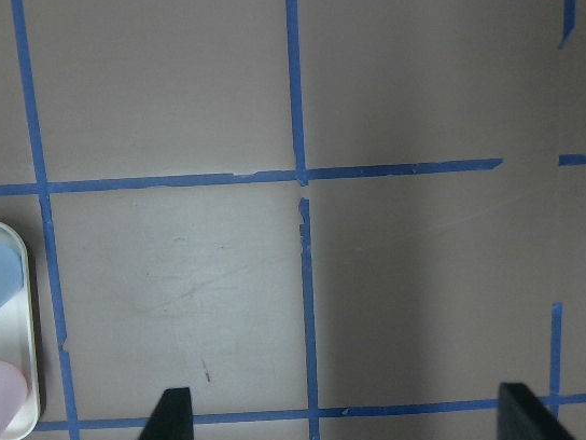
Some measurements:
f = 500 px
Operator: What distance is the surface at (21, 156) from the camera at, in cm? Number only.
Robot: 46
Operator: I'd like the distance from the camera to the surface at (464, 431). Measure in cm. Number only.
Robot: 50
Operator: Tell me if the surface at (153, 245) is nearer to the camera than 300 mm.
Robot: Nope
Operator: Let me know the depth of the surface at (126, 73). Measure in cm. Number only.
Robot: 45
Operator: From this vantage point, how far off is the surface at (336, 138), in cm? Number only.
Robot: 45
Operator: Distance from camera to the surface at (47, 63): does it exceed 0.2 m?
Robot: Yep
